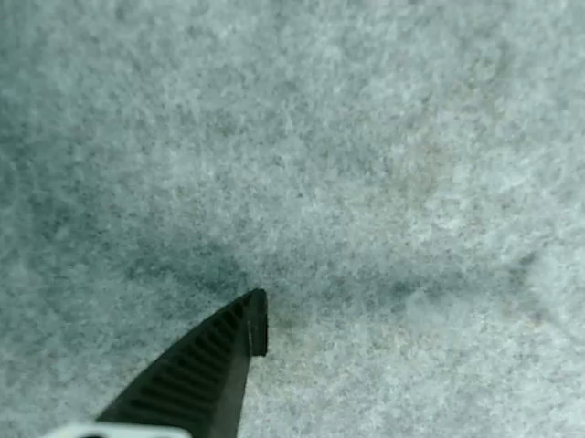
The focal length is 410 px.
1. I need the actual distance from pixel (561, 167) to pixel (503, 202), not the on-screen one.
2 cm
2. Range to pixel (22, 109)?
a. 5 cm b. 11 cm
b
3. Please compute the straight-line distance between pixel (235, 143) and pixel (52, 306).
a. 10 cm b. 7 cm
b
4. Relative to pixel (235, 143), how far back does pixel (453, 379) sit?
2 cm
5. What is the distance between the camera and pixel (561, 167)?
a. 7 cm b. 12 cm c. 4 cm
b
